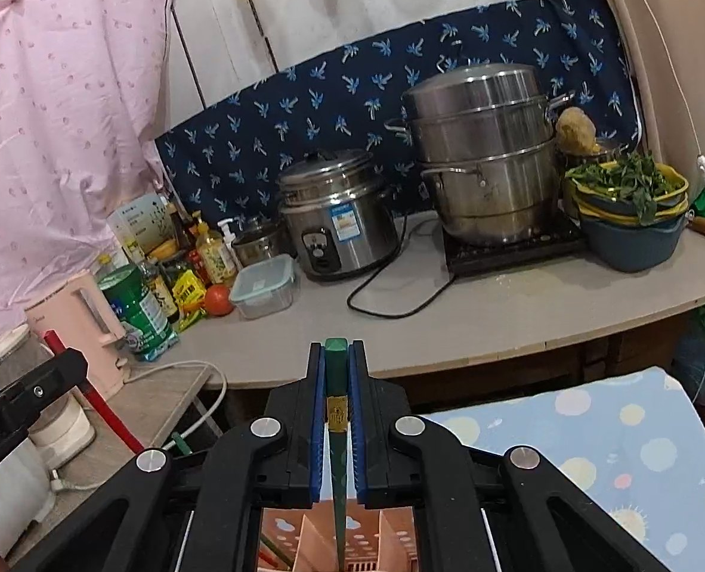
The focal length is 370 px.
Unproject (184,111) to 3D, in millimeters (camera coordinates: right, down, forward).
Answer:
(-573, -594, 1068)

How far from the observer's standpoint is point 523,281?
1.996 ft

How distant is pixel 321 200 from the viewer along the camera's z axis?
0.754 meters

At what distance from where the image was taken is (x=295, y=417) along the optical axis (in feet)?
0.277

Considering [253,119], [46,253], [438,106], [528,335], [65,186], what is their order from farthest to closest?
[253,119], [65,186], [46,253], [438,106], [528,335]

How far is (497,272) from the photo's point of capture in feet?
2.182

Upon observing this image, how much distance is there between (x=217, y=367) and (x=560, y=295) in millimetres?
611

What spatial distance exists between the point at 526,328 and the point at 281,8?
1077 millimetres

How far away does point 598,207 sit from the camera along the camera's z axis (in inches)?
19.69

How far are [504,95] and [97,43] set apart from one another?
1071 millimetres

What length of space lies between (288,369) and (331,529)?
357 mm

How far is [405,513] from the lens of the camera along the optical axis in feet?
0.793

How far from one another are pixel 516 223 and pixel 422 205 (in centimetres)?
47.1

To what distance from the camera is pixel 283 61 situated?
956 millimetres

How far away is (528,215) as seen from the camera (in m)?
0.610

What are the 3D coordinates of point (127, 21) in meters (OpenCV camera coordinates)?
(-0.697, -0.816, 0.763)

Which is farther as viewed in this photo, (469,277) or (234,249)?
(234,249)

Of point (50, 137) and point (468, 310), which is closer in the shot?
point (468, 310)

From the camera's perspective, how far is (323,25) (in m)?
0.886

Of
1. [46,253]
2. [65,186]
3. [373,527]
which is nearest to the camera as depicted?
[373,527]

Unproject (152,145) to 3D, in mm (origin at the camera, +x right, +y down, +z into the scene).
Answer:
(-657, -459, 1028)

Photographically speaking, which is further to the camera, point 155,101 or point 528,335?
point 155,101

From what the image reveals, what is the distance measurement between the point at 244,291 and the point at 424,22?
0.799 m
